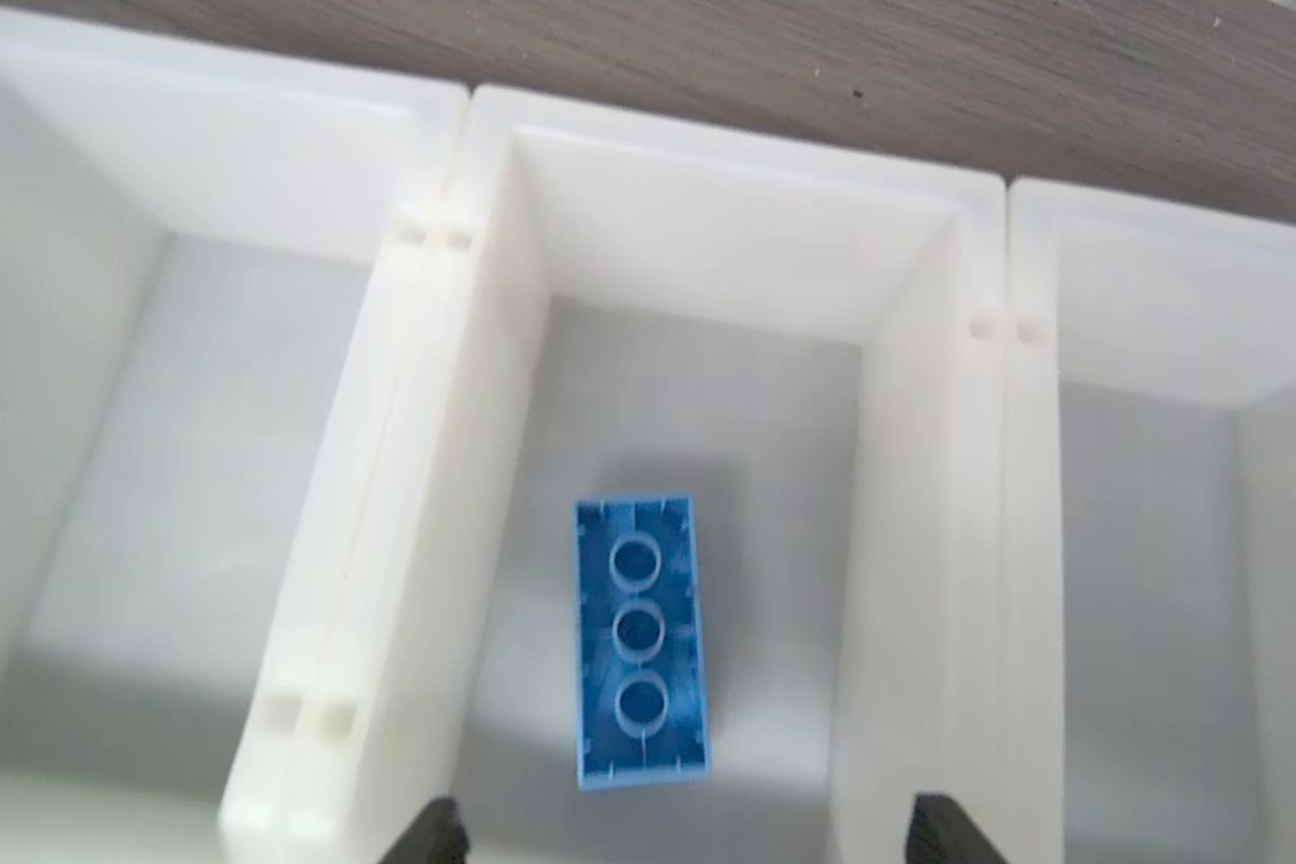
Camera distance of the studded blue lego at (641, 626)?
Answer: 18.5 cm
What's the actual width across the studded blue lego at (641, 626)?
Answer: 3.0 cm
